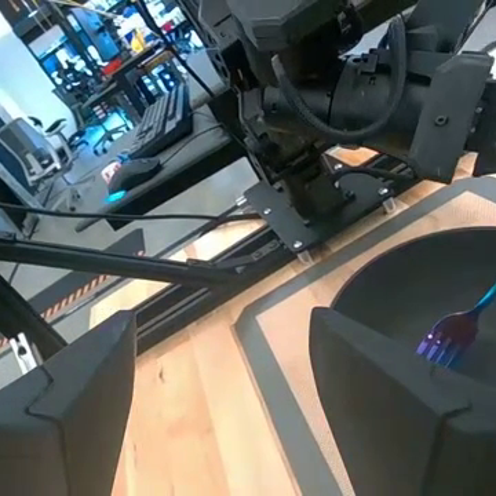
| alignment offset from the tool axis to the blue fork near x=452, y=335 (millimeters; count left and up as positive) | [-167, -100] |
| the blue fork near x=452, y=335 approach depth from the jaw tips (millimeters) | 161 |
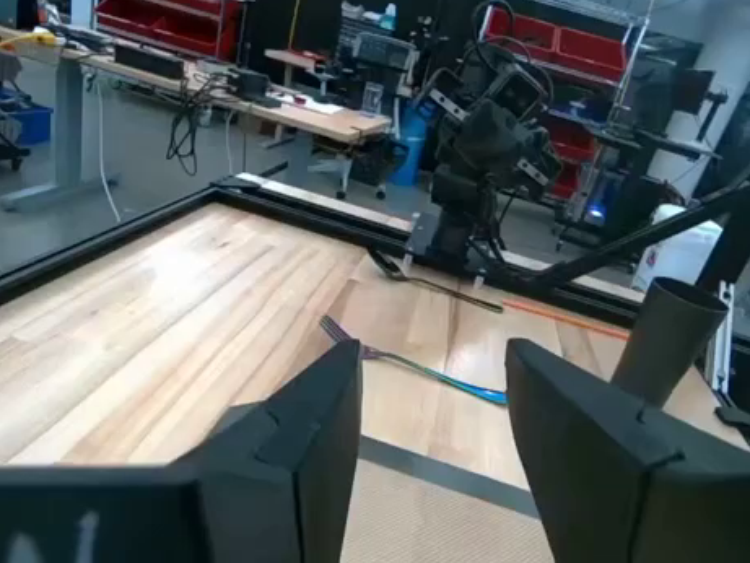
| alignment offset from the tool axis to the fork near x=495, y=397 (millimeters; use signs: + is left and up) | [-90, -230] |
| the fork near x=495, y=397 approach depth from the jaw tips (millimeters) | 342 |
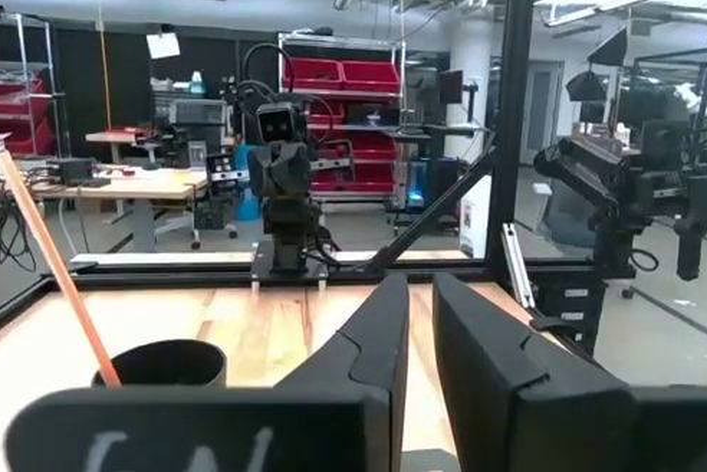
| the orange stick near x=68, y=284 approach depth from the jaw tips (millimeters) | 138 |
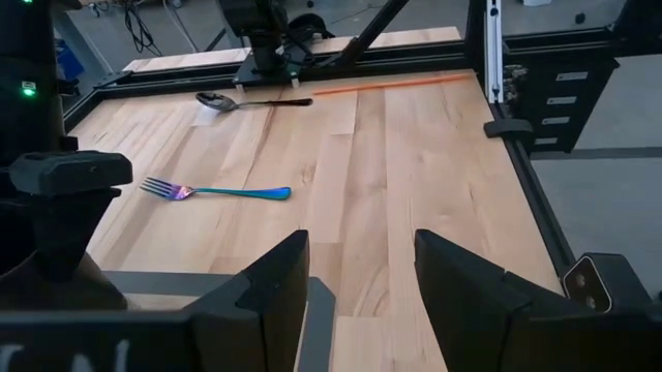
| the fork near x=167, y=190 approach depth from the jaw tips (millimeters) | 320 |
